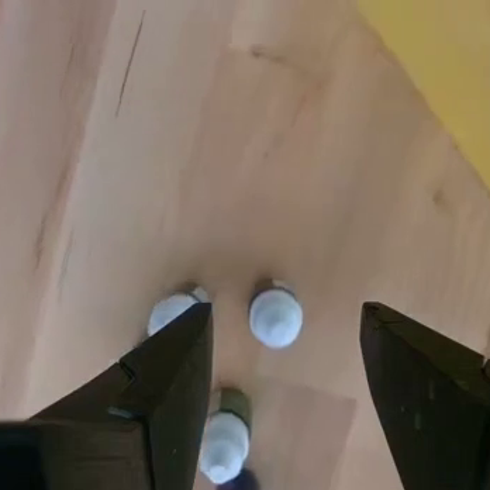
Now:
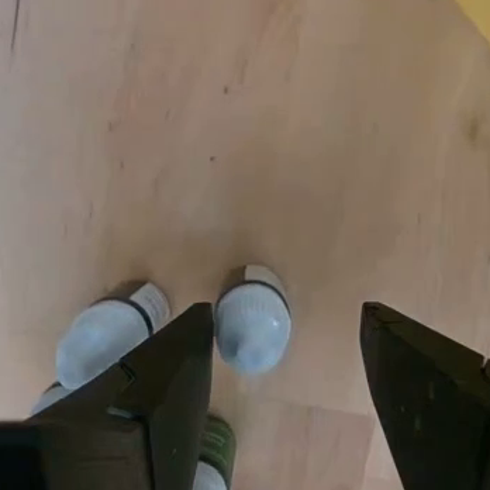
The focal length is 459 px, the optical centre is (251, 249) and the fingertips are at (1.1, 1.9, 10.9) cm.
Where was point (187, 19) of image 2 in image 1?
[243, 103]
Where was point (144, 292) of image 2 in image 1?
[199, 290]
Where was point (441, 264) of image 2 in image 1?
[411, 288]
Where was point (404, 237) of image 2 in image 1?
[386, 266]
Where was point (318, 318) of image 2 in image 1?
[322, 318]
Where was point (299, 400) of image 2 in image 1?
[301, 382]
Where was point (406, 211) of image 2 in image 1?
[388, 249]
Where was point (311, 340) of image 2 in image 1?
[316, 335]
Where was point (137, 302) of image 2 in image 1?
[197, 295]
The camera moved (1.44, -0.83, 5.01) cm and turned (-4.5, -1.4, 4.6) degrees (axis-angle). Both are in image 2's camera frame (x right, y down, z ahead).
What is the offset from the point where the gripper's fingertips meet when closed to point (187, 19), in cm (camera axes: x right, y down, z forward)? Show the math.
Same point in image 1: (243, 103)
Lens distortion: small
Without the rotation = (243, 103) rotated by (4.5, 1.4, -4.6) degrees = (241, 63)
Parallax in x = 241 - 187 = 54 px
Pixels from centre = 241 - 251 = -10 px
Depth = (focal length · move right - pixels from centre · move ahead) / parallax = (459 · 1.44 - (-10) · 5.01) / 54 = (660.96 - (-50.1)) / 54 = 711.06 / 54 = 13.2 cm
Right of the camera = (x - centre x) · depth / focal length = (187 - 251) · 13.2 / 459 = -1.8 cm
Down from the camera = (y - centre y) · depth / focal length = (19 - 249) · 13.2 / 459 = -6.6 cm
From the fingertips = (right, down, depth) - fingertips = (-1.8, -6.6, 13.2) - (1.1, 1.9, 10.9) = (-2.9, -8.5, 2.3) cm
Between the fingers? no
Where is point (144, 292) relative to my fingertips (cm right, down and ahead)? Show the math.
Same point in image 1: (199, 290)
Lens distortion: small
Without the rotation = (199, 290) rotated by (4.5, 1.4, -4.6) degrees = (213, 257)
Parallax in x = 213 - 144 = 69 px
Pixels from centre = 213 - 251 = -38 px
Depth = (focal length · move right - pixels from centre · move ahead) / parallax = (459 · 1.44 - (-38) · 5.01) / 69 = (660.96 - (-190.38)) / 69 = 851.34 / 69 = 12.3 cm
Right of the camera = (x - centre x) · depth / focal length = (144 - 251) · 12.3 / 459 = -2.9 cm
Down from the camera = (y - centre y) · depth / focal length = (292 - 249) · 12.3 / 459 = 1.2 cm
From the fingertips = (right, down, depth) - fingertips = (-2.9, 1.2, 12.3) - (1.1, 1.9, 10.9) = (-4.0, -0.7, 1.4) cm
Between the fingers? no
